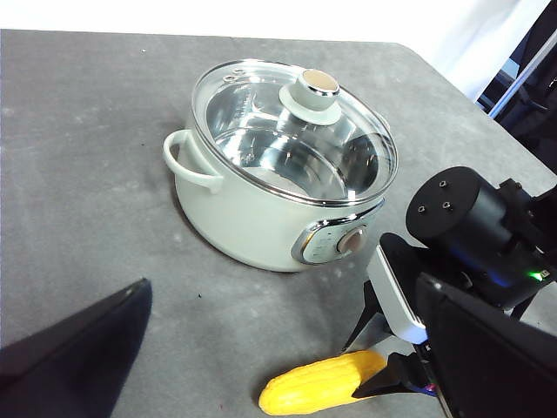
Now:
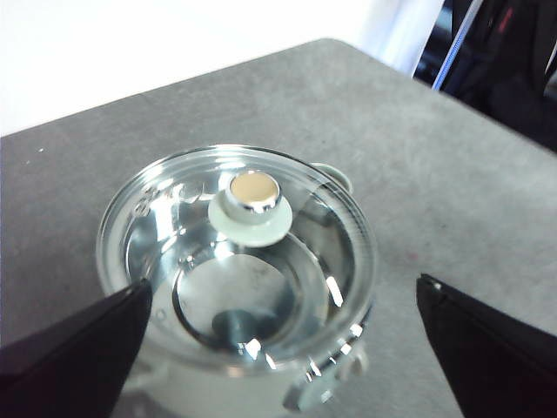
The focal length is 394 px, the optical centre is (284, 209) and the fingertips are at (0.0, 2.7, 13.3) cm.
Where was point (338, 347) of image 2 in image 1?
[348, 213]
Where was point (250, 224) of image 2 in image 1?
[308, 107]
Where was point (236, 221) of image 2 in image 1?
[298, 103]
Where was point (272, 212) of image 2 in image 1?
[327, 103]
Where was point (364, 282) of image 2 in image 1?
[380, 184]
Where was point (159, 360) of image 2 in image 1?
[220, 166]
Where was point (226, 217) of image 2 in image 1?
[292, 99]
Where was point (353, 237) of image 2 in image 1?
[381, 159]
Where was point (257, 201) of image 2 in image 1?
[319, 87]
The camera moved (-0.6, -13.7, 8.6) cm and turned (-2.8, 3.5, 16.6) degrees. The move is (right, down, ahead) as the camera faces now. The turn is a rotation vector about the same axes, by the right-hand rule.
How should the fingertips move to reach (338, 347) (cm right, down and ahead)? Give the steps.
Same point in image 1: (348, 213)
Lens distortion: small
With the camera's turn undone = (348, 213) rotated by (2.8, -3.5, -16.6) degrees = (320, 179)
Shift in y = 179 - 347 = -168 px
Pixels from centre = 179 - 209 = -30 px
Depth = (focal length * move down - pixels from centre * move ahead) / shift = (394 * (-13.7) - (-30) * 8.6) / (-168) = (-5397.8 - (-258)) / (-168) = -5139.8 / (-168) = 30.6 cm
Right of the camera = (x - centre x) * depth / focal length = (338 - 284) * 30.6 / 394 = 4.2 cm
Down from the camera = (y - centre y) * depth / focal length = (347 - 209) * 30.6 / 394 = 10.7 cm
From the fingertips = (right, down, depth) - fingertips = (4.2, 10.7, 30.6) - (0.0, 2.7, 13.3) = (4.2, 8.0, 17.3) cm
Would the fingertips close on that exact spot? no
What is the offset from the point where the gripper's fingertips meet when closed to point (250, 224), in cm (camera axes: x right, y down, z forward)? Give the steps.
Same point in image 1: (308, 107)
Lens distortion: small
With the camera's turn undone = (308, 107) rotated by (2.8, -3.5, -16.6) degrees = (251, 87)
Shift in y = 87 - 224 = -137 px
Pixels from centre = 87 - 209 = -122 px
Depth = (focal length * move down - pixels from centre * move ahead) / shift = (394 * (-13.7) - (-122) * 8.6) / (-137) = (-5397.8 - (-1049.2)) / (-137) = -4348.6 / (-137) = 31.7 cm
Right of the camera = (x - centre x) * depth / focal length = (250 - 284) * 31.7 / 394 = -2.7 cm
Down from the camera = (y - centre y) * depth / focal length = (224 - 209) * 31.7 / 394 = 1.2 cm
From the fingertips = (right, down, depth) - fingertips = (-2.7, 1.2, 31.7) - (0.0, 2.7, 13.3) = (-2.7, -1.5, 18.4) cm
Would the fingertips close on that exact spot? no
